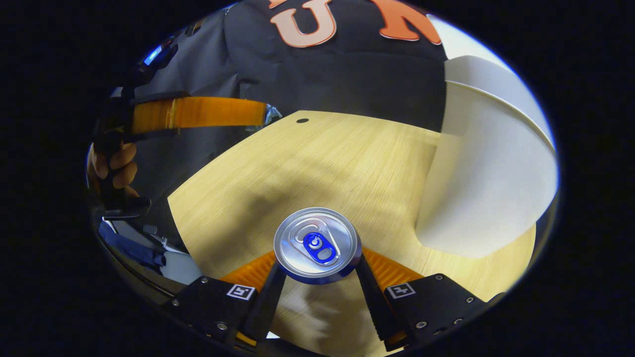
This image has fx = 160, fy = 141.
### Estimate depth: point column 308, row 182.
34cm.

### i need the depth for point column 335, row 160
38cm.

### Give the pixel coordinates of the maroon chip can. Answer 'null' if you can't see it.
null

